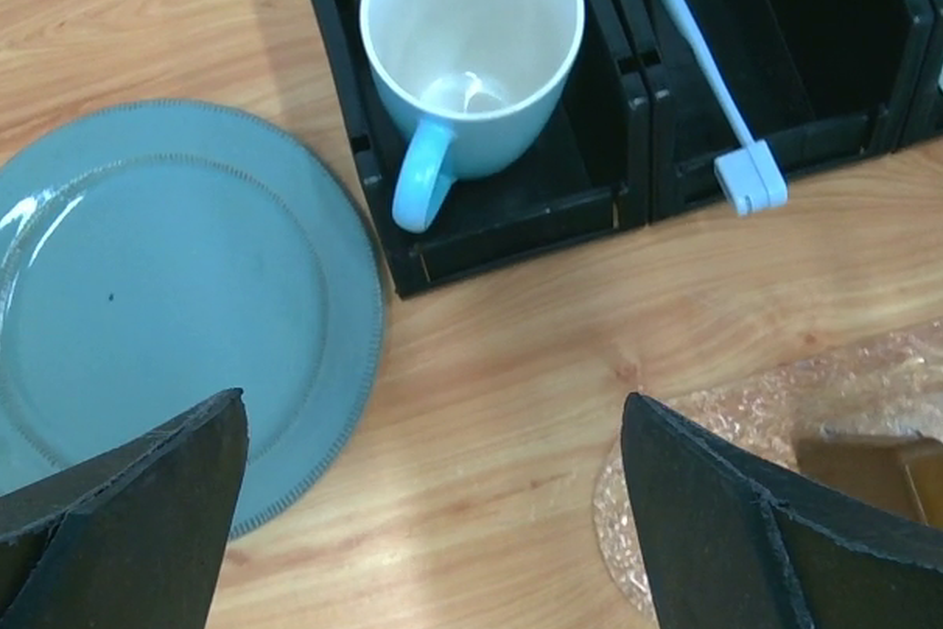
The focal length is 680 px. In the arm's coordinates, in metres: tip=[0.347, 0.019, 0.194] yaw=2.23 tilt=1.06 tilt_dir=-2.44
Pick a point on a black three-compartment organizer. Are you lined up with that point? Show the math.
Black three-compartment organizer: pixel (827, 25)
Going straight down, the gripper lands at: (456, 429)
Gap right in the image: about 0.175 m
Gap up in the image: about 0.190 m
Image right, in the arm's axes = (cos(yaw), sin(yaw)) = (cos(2.23), sin(2.23)) = (-0.612, 0.790)
Image up, in the arm's axes = (-sin(yaw), cos(yaw)) = (-0.790, -0.612)
Move = gap right * image right + gap up * image up = 0.175 * (-0.612, 0.790) + 0.190 * (-0.790, -0.612) = (-0.257, 0.022) m
Target = tip + move = (0.347, 0.019) + (-0.257, 0.022) = (0.090, 0.041) m
Distance to move = sqrt((-0.257)^2 + 0.022^2) = 0.258 m
Lined up (within 0.02 m)? 0.258 >= 0.02, so no
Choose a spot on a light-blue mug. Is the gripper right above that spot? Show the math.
Light-blue mug: pixel (473, 11)
Going straight down, the gripper lands at: (456, 429)
Gap right in the image: about 0.008 m
Gap up in the image: about 0.178 m
Image right, in the arm's axes = (cos(yaw), sin(yaw)) = (cos(2.23), sin(2.23)) = (-0.612, 0.790)
Image up, in the arm's axes = (-sin(yaw), cos(yaw)) = (-0.790, -0.612)
Move = gap right * image right + gap up * image up = 0.008 * (-0.612, 0.790) + 0.178 * (-0.790, -0.612) = (-0.146, -0.103) m
Target = tip + move = (0.347, 0.019) + (-0.146, -0.103) = (0.201, -0.084) m
Distance to move = sqrt((-0.146)^2 + (-0.103)^2) = 0.179 m
Lined up (within 0.02 m)? 0.179 >= 0.02, so no
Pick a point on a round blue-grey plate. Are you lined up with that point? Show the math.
Round blue-grey plate: pixel (157, 276)
Going straight down, the gripper lands at: (456, 429)
Gap right in the image: about -0.150 m
Gap up in the image: about 0.073 m
Image right, in the arm's axes = (cos(yaw), sin(yaw)) = (cos(2.23), sin(2.23)) = (-0.612, 0.790)
Image up, in the arm's axes = (-sin(yaw), cos(yaw)) = (-0.790, -0.612)
Move = gap right * image right + gap up * image up = -0.150 * (-0.612, 0.790) + 0.073 * (-0.790, -0.612) = (0.034, -0.163) m
Target = tip + move = (0.347, 0.019) + (0.034, -0.163) = (0.381, -0.144) m
Distance to move = sqrt(0.034^2 + (-0.163)^2) = 0.167 m
Lined up (within 0.02 m)? 0.167 >= 0.02, so no
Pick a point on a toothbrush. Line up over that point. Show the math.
Toothbrush: pixel (749, 175)
Going straight down, the gripper lands at: (456, 429)
Gap right in the image: about 0.125 m
Gap up in the image: about 0.106 m
Image right, in the arm's axes = (cos(yaw), sin(yaw)) = (cos(2.23), sin(2.23)) = (-0.612, 0.790)
Image up, in the arm's axes = (-sin(yaw), cos(yaw)) = (-0.790, -0.612)
Move = gap right * image right + gap up * image up = 0.125 * (-0.612, 0.790) + 0.106 * (-0.790, -0.612) = (-0.160, 0.034) m
Target = tip + move = (0.347, 0.019) + (-0.160, 0.034) = (0.187, 0.053) m
Distance to move = sqrt((-0.160)^2 + 0.034^2) = 0.164 m
Lined up already (within 0.02 m)? 0.164 >= 0.02, so no
